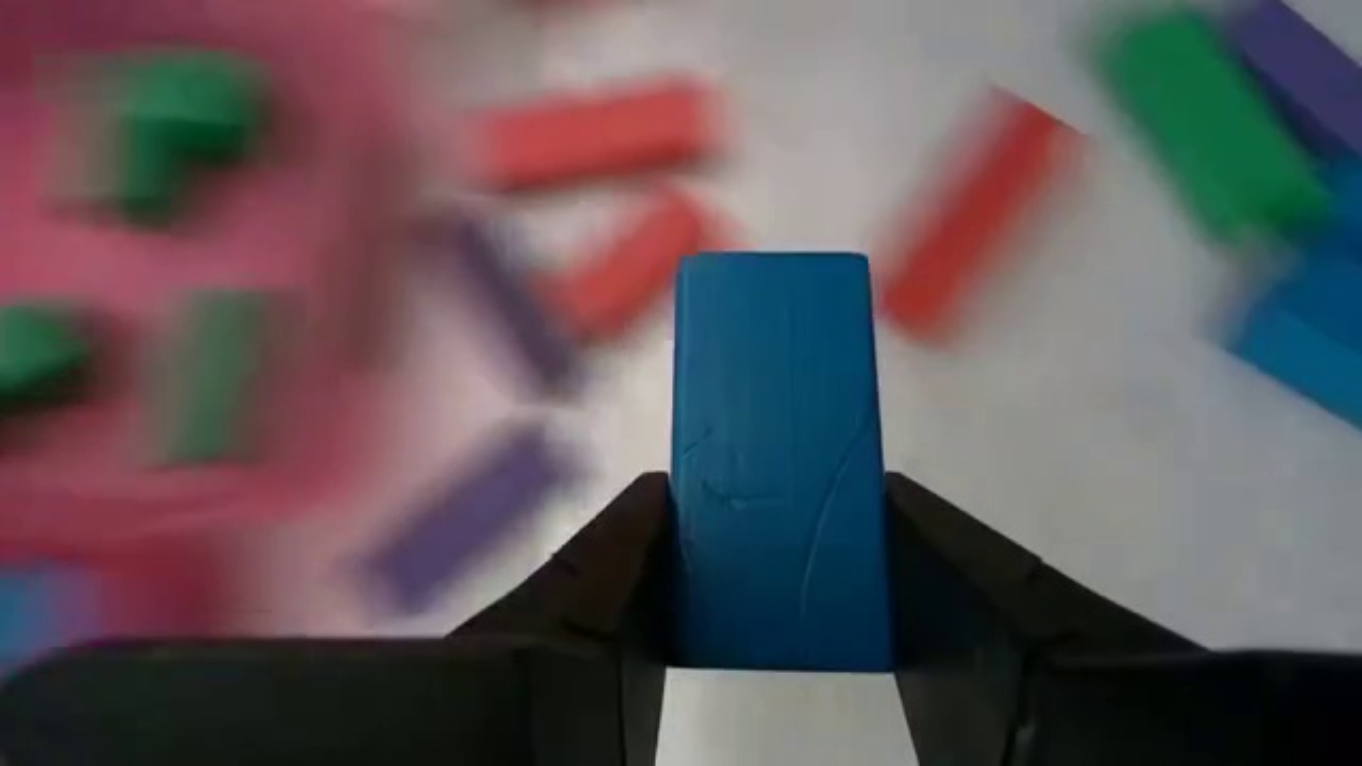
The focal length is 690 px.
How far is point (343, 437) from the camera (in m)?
0.24
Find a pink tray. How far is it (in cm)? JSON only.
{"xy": [294, 220], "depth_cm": 26.4}
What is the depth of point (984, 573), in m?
0.07
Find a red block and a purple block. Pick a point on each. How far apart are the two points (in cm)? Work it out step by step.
Red block: at (958, 243), depth ~ 22.6 cm
Purple block: at (499, 490), depth ~ 22.2 cm
Offset in the image plane ~ 17.1 cm
Depth offset = 22.6 - 22.2 = 0.4 cm
Total distance = sqrt(offset in the image plane**2 + depth offset**2) = sqrt(17.1**2 + 0.4**2) = 17.1 cm
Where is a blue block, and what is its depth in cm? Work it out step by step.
Position in the image: (777, 464)
Edges: (772, 254), (783, 669)
Apparent span = sqrt((783 - 772)**2 + (669 - 254)**2) = 415 px
Real span ~ 5.7 cm
Distance = focal length * real span / apparent span = 690 * 5.7 / 415 = 9.5 cm
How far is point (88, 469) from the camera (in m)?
0.25
